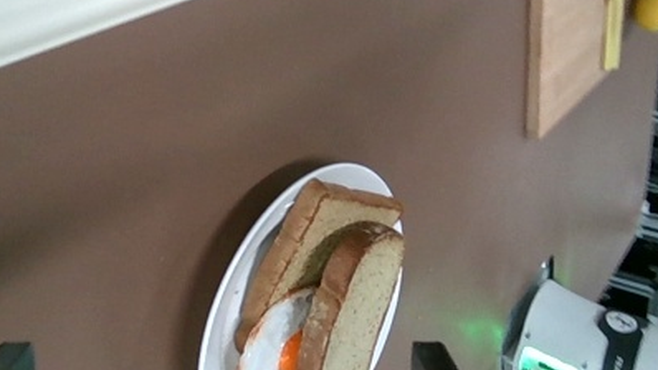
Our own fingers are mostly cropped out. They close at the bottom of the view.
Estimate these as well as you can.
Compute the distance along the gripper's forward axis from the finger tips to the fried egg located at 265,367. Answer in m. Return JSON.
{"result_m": 0.250}
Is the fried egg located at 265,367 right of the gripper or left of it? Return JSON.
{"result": "right"}
